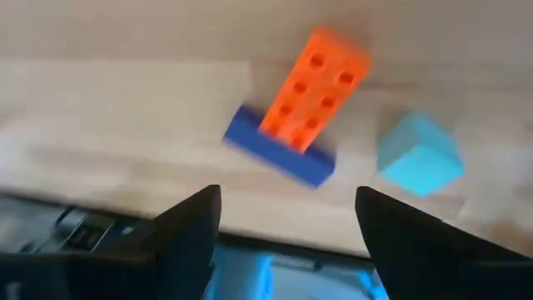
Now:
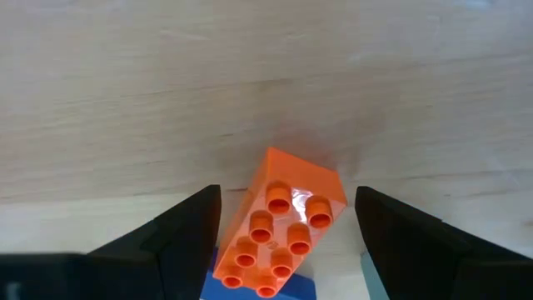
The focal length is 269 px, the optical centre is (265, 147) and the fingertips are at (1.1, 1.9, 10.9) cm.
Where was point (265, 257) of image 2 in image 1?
[301, 109]
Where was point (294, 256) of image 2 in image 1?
[323, 109]
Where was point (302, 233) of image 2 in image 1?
[331, 89]
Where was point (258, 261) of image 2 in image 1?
[295, 112]
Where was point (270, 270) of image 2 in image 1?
[303, 121]
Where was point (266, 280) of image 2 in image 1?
[299, 130]
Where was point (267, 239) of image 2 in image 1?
[305, 89]
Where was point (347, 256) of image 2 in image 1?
[366, 137]
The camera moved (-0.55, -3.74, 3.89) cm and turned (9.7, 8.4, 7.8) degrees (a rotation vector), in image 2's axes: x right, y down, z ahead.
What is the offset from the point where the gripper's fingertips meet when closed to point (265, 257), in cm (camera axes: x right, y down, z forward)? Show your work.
Same point in image 1: (301, 109)
Lens distortion: small
With the camera's turn undone = (301, 109) rotated by (-9.7, -8.4, -7.8) degrees = (259, 153)
Disparity in y = 153 - 257 = -104 px
Pixels from centre = 153 - 147 = 6 px
Depth = (focal length * move down - pixels from centre * move ahead) / disparity = (269 * (-3.74) - 6 * 3.89) / (-104) = (-1006.06 - 23.34) / (-104) = -1029.4 / (-104) = 9.9 cm
Right of the camera = (x - centre x) * depth / focal length = (265 - 265) * 9.9 / 269 = 0.0 cm
Down from the camera = (y - centre y) * depth / focal length = (257 - 147) * 9.9 / 269 = 4.0 cm
Offset = (right, down, depth) - fingertips = (0.0, 4.0, 9.9) - (1.1, 1.9, 10.9) = (-1.1, 2.1, -1.0) cm
Between the fingers? maybe
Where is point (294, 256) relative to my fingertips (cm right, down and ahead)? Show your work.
Same point in image 1: (323, 109)
Lens distortion: small
With the camera's turn undone = (323, 109) rotated by (-9.7, -8.4, -7.8) degrees = (280, 150)
Disparity in y = 150 - 256 = -106 px
Pixels from centre = 150 - 147 = 3 px
Depth = (focal length * move down - pixels from centre * move ahead) / disparity = (269 * (-3.74) - 3 * 3.89) / (-106) = (-1006.06 - 11.67) / (-106) = -1017.73 / (-106) = 9.6 cm
Right of the camera = (x - centre x) * depth / focal length = (294 - 265) * 9.6 / 269 = 1.0 cm
Down from the camera = (y - centre y) * depth / focal length = (256 - 147) * 9.6 / 269 = 3.9 cm
Offset = (right, down, depth) - fingertips = (1.0, 3.9, 9.6) - (1.1, 1.9, 10.9) = (-0.1, 2.0, -1.3) cm
Between the fingers? maybe
